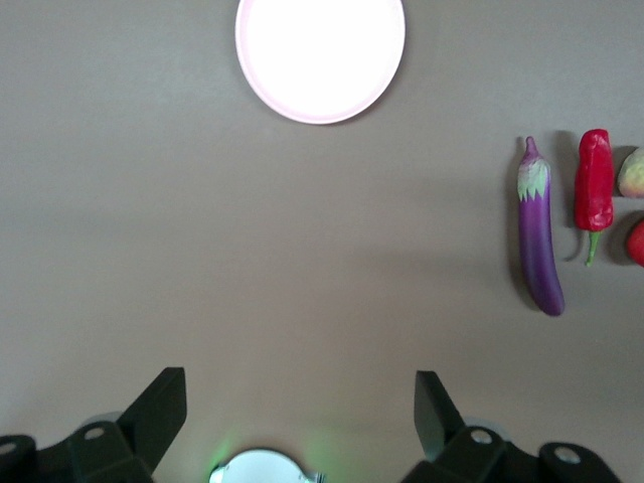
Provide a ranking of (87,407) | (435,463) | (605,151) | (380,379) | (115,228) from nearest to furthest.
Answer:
(435,463)
(605,151)
(115,228)
(380,379)
(87,407)

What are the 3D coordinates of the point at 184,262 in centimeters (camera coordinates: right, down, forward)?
(-20.8, 2.4, 57.5)

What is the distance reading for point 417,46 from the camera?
474 millimetres

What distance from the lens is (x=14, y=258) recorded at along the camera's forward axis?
0.590 m

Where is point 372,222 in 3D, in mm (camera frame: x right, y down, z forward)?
(66, -32, 542)

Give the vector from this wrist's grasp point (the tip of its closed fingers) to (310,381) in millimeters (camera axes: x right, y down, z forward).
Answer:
(-13, 155, 458)

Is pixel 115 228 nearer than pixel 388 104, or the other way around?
pixel 388 104

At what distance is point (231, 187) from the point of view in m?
0.540

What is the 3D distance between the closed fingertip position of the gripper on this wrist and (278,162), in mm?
404

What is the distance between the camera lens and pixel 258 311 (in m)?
0.592

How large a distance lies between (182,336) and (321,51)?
1.509 feet

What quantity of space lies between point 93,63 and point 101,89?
31mm

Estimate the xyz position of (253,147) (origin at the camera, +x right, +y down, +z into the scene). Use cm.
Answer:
(-9.7, -13.2, 52.2)

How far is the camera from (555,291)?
52.4cm

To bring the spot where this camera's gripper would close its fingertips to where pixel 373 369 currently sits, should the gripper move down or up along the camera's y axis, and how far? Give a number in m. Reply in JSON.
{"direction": "down", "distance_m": 0.131}

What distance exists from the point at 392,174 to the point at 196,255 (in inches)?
11.94

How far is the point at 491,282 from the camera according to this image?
558 mm

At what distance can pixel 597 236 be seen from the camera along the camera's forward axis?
51.8cm

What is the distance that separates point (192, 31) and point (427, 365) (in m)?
0.570

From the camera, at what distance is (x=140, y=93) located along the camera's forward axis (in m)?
0.511

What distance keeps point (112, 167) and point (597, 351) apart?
2.474 ft

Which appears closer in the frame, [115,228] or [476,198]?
[476,198]

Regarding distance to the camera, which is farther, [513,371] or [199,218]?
[513,371]

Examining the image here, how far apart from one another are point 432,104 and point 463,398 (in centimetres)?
44.7

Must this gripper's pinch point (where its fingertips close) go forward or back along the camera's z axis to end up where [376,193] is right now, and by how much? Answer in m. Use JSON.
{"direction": "forward", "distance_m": 0.365}

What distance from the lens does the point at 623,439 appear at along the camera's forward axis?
61.5 cm

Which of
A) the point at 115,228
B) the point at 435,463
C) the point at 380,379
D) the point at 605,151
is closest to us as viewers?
the point at 435,463
